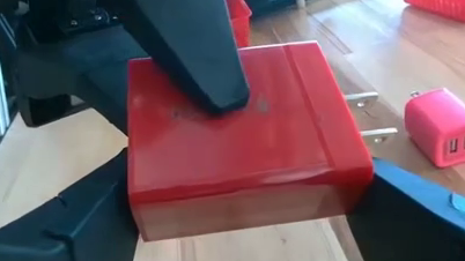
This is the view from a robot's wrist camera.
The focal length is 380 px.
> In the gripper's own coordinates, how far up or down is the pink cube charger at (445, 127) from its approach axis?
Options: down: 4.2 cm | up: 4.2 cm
down: 4.2 cm
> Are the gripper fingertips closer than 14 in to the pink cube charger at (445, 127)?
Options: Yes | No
Yes
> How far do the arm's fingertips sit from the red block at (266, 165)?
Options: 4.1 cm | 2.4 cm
2.4 cm
